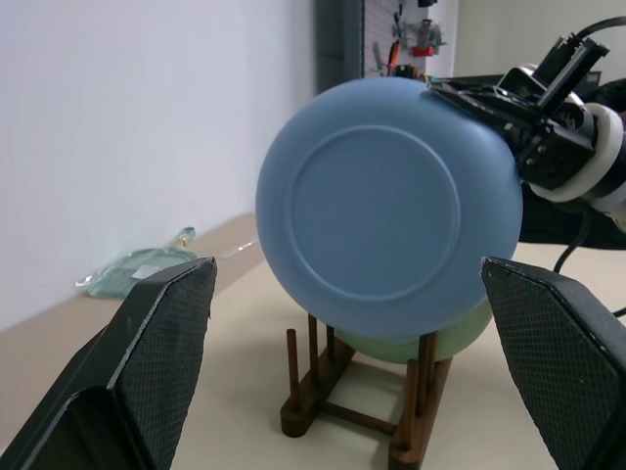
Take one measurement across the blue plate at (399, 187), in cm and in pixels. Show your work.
Actual size ≈ 16.1 cm
Opposite edges: (314, 316), (453, 108)
Size in pixels = sqrt((453 - 314)^2 + (316 - 108)^2) = 250 px
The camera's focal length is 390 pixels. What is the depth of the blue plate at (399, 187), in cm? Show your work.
Distance from the camera = focal length * actual size / size in pixels = 390 * 16.1 / 250 = 25.1 cm
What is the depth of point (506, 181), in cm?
22.6
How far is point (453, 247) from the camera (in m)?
0.22
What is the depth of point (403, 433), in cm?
28.3
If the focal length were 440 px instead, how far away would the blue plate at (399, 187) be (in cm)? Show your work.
Distance from the camera = focal length * actual size / size in pixels = 440 * 16.1 / 250 = 28.3 cm
